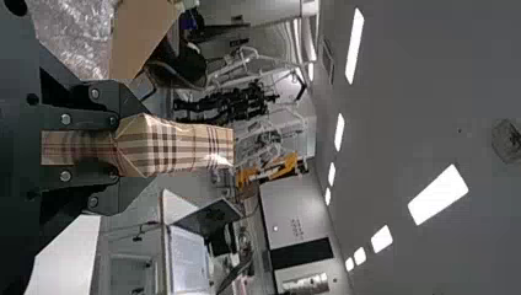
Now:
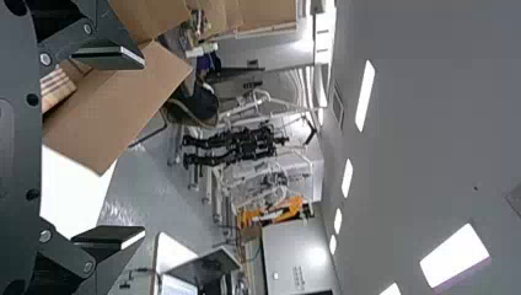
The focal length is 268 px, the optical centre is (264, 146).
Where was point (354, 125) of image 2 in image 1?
[344, 79]
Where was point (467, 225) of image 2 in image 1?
[451, 166]
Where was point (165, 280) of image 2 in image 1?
[173, 230]
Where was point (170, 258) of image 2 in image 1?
[175, 212]
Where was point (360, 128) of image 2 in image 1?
[350, 81]
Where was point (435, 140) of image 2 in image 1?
[423, 87]
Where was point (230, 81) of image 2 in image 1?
[215, 40]
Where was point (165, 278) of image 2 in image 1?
[173, 228]
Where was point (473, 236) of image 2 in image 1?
[456, 175]
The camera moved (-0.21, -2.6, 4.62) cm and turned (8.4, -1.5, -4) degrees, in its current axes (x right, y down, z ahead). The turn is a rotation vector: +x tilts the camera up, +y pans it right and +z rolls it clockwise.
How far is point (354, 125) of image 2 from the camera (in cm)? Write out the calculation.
Match in image 1: (344, 79)
Lens distortion: small
With the camera's turn undone = (344, 79) rotated by (-8.4, 1.5, 4) degrees = (353, 125)
Disparity in x = 353 - 354 = -1 px, too small to triangulate
Depth by eye: about 475.5 cm
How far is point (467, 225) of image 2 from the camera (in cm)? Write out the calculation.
Match in image 1: (451, 166)
Lens distortion: small
With the camera's turn undone = (451, 166) rotated by (-8.4, 1.5, 4) degrees = (463, 221)
Disparity in x = 463 - 467 = -4 px, too small to triangulate
Depth by eye: about 225.4 cm
